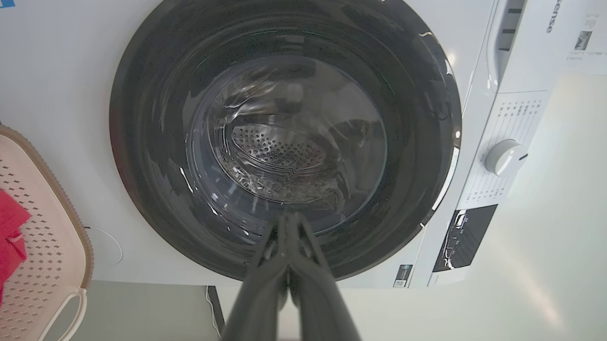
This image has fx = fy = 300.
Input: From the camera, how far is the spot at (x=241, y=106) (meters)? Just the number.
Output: 0.426
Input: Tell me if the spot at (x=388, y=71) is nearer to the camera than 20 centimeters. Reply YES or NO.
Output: NO
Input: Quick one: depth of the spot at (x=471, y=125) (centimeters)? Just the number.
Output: 41.8
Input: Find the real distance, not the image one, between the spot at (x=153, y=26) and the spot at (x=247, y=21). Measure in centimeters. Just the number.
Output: 10.9
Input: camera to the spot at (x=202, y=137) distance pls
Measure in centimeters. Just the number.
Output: 43.0
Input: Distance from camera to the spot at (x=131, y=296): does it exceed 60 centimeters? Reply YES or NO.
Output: YES
